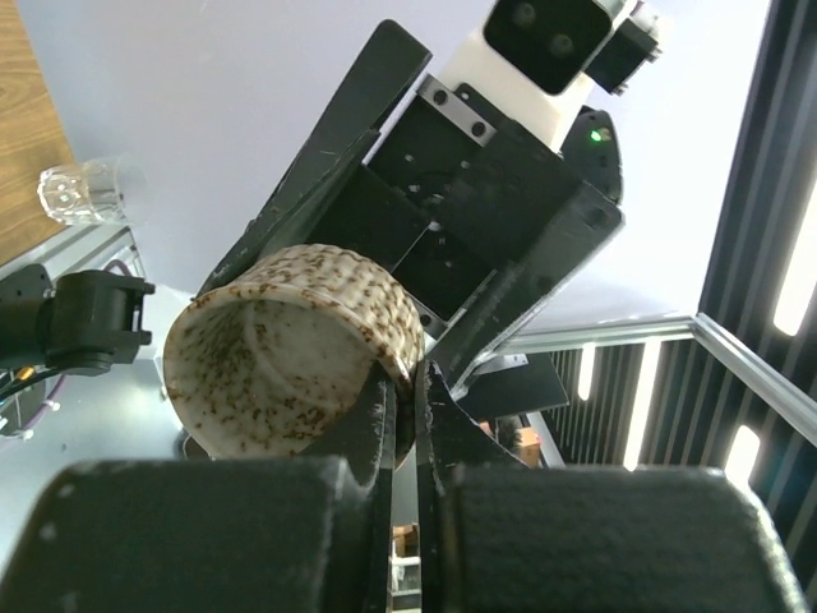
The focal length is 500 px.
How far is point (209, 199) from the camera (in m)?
0.727
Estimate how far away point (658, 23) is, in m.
0.188
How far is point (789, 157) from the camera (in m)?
2.118
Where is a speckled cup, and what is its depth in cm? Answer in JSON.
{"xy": [287, 359], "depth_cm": 17.0}
